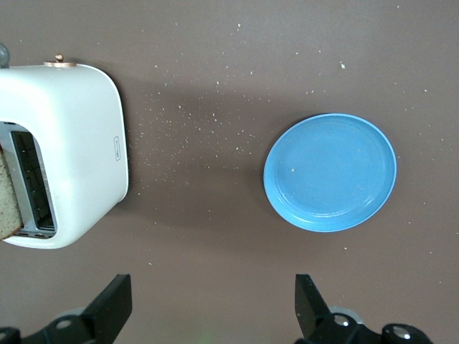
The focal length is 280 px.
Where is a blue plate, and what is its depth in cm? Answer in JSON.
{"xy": [330, 173], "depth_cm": 44.1}
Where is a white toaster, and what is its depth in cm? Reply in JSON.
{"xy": [71, 136], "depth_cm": 31.6}
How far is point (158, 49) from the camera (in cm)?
40.2
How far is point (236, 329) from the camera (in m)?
0.611
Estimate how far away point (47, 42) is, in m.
0.413
